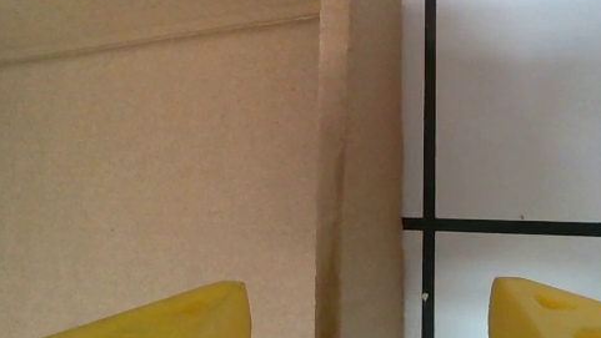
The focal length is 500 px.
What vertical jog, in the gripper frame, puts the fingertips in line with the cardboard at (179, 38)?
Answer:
0.015 m up.
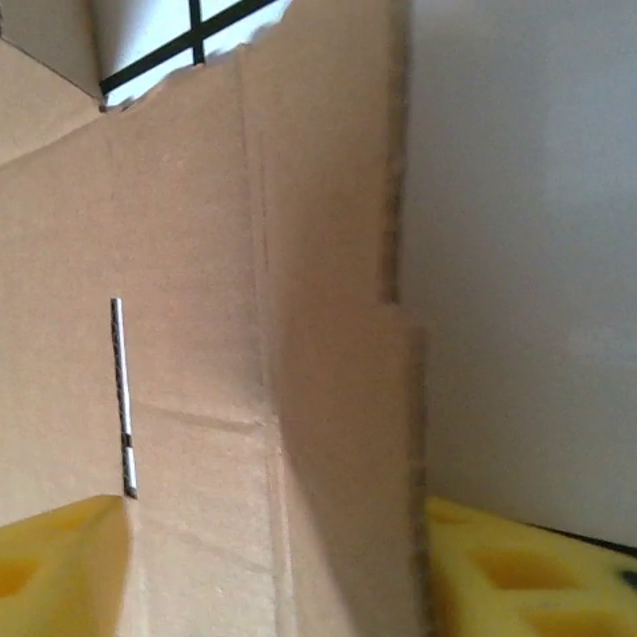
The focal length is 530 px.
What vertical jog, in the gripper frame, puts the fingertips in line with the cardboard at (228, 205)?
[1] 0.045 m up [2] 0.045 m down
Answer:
[1] 0.045 m up
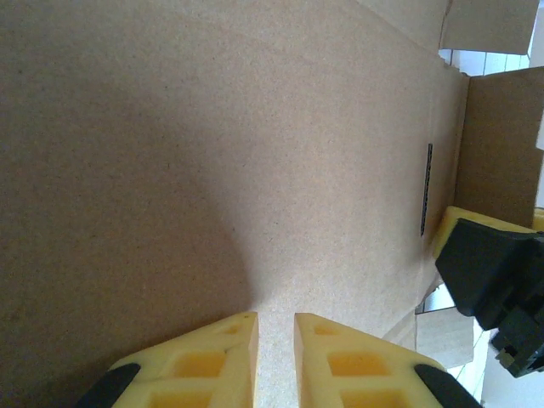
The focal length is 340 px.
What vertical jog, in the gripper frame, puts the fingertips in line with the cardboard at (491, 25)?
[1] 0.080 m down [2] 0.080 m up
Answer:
[2] 0.080 m up
